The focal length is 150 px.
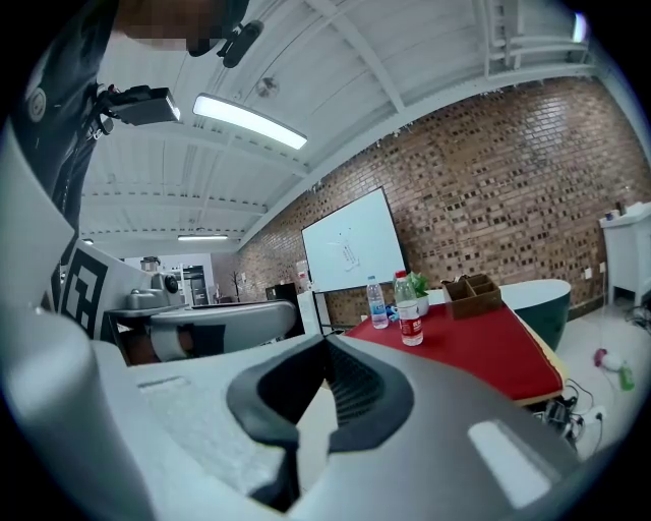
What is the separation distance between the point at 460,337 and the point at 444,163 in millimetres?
1696

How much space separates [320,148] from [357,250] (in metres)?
1.795

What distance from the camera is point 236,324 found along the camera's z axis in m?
0.094

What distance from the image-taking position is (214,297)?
192.33 inches

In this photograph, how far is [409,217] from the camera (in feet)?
4.886

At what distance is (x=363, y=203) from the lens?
1494mm

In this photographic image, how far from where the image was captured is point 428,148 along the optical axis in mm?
1264

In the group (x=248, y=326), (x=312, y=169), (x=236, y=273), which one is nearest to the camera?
(x=248, y=326)

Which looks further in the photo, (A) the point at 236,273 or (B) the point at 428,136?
(A) the point at 236,273

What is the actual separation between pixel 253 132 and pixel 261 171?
30.32 inches

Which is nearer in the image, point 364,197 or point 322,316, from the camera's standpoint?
point 364,197

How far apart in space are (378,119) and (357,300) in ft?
8.478

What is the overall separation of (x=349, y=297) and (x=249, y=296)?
11.341ft

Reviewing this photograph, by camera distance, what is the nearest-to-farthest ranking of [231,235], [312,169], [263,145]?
[263,145], [312,169], [231,235]

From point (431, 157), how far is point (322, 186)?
1519mm

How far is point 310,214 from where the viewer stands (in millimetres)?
2408

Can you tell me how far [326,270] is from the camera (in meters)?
1.851

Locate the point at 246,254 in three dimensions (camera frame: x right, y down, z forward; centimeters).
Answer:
(-232.7, -9.9, 417.3)

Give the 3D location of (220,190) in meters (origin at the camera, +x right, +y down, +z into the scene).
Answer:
(-2.016, -1.282, 2.431)

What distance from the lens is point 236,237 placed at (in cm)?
416.1

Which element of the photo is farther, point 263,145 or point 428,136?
point 263,145

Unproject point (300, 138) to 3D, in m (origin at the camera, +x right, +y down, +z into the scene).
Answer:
(-0.291, -1.345, 1.458)

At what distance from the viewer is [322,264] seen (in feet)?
6.163
